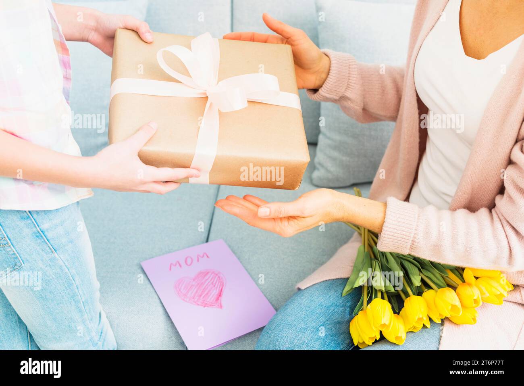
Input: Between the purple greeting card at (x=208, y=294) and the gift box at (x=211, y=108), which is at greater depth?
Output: the purple greeting card
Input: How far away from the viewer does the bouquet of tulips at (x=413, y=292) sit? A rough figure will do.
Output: 37 inches
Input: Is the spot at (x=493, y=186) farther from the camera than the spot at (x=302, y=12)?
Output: nope
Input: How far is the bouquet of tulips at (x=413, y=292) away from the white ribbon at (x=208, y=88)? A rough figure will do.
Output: 17 inches
